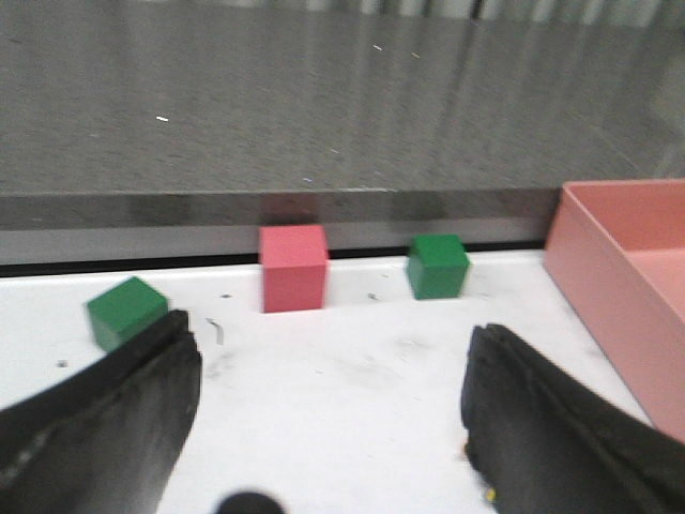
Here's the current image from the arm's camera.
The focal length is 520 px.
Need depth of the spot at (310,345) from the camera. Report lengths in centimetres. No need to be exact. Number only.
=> 48
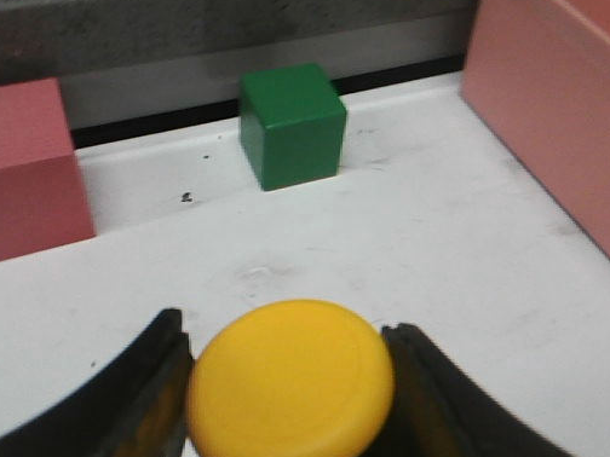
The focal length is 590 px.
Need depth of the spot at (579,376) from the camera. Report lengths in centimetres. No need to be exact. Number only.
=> 28
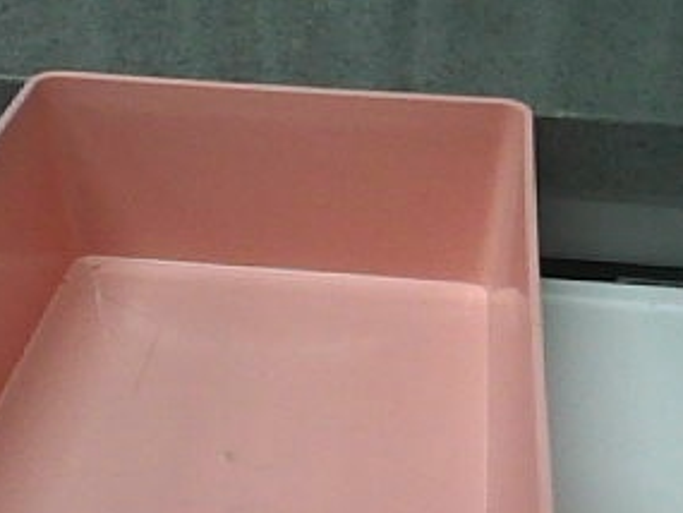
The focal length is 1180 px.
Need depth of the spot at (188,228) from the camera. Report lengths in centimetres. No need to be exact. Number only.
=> 61
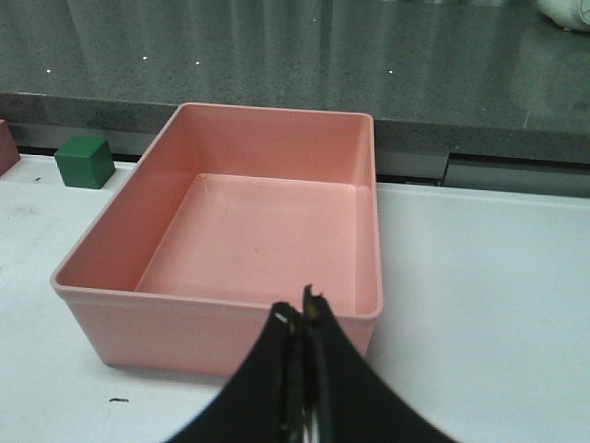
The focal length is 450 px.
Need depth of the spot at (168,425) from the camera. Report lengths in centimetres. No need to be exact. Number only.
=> 36
